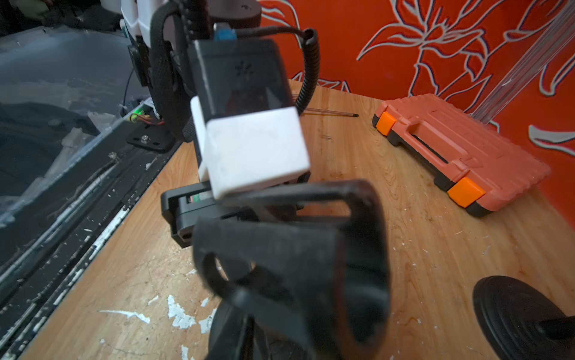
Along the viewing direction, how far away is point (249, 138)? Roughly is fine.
0.06 m

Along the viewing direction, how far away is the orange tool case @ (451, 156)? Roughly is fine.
0.37 m

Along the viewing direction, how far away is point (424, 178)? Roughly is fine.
0.39 m

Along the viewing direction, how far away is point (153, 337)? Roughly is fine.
0.19 m

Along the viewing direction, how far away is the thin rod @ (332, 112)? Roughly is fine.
0.49 m

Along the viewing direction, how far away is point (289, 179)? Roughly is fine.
0.06 m

